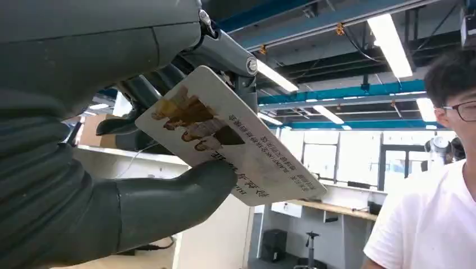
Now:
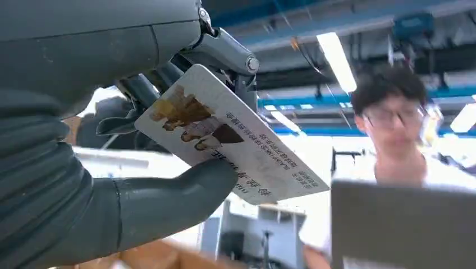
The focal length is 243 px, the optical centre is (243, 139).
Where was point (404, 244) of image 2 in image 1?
out of view
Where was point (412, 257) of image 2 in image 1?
out of view
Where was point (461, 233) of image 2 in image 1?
out of view
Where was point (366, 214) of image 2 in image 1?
out of view
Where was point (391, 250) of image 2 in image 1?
out of view
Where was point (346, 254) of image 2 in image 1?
out of view
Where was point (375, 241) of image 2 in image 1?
out of view
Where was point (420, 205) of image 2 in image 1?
out of view
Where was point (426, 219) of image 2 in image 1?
out of view
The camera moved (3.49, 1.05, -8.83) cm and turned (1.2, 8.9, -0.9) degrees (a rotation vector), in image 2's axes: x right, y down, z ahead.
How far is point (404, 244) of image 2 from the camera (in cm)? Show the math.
Match in image 1: out of view, so can't triangulate
Estimated depth: about 21.7 cm
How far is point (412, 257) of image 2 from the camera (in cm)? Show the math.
Match in image 1: out of view, so can't triangulate
Estimated depth: about 21.4 cm
